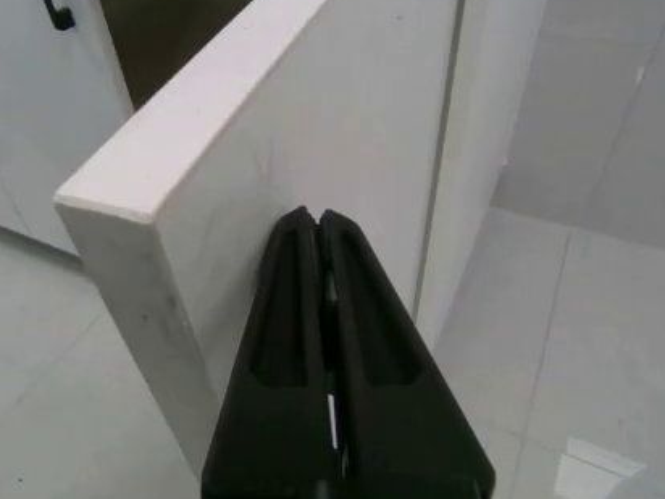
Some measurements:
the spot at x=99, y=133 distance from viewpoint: 0.670 metres.
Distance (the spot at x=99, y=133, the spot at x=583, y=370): 0.834 metres.
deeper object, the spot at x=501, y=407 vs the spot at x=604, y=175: The spot at x=604, y=175.
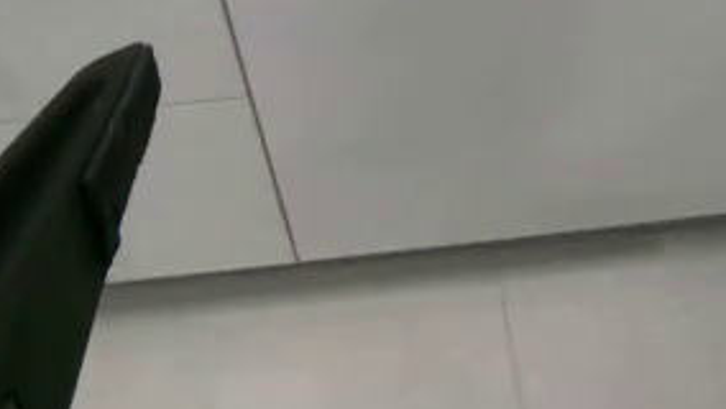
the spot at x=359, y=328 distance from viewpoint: 0.779 metres.
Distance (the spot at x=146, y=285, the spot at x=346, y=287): 0.187 metres.
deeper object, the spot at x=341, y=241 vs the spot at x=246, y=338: The spot at x=246, y=338.
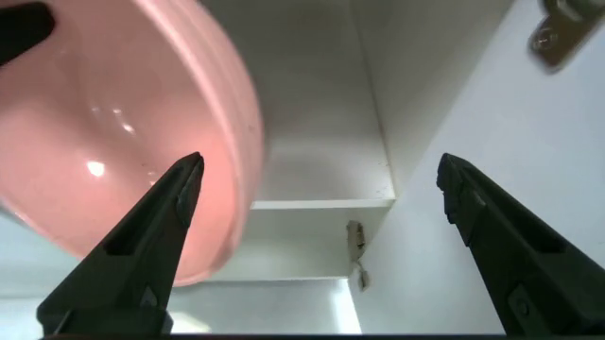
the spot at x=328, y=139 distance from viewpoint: 0.344 metres.
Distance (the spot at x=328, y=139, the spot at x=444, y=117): 0.135 metres.
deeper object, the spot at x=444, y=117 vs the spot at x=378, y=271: The spot at x=378, y=271.
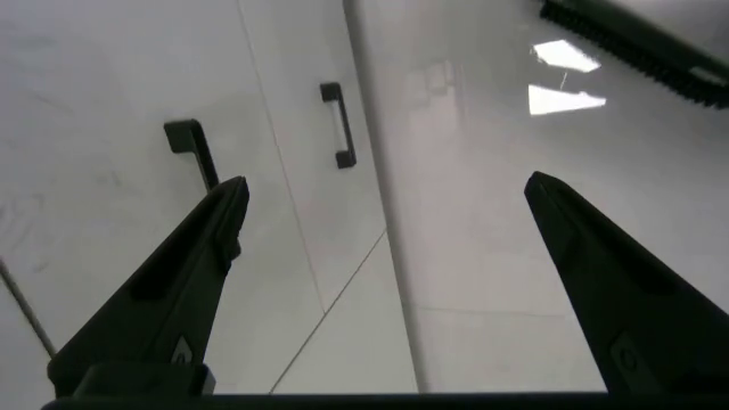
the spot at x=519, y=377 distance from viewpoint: 0.720 metres.
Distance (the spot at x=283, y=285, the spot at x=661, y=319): 0.292 metres.
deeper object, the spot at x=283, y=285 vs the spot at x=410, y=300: The spot at x=410, y=300.
